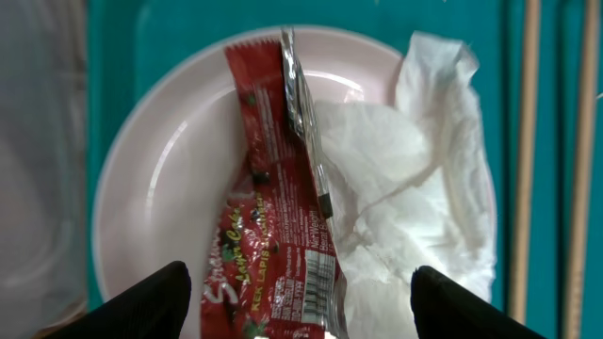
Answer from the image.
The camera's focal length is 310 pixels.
What is the plate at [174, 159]'s position relative to the fingertips, in the tool frame in meters? Answer: left by 0.060 m, up by 0.013 m and forward by 0.061 m
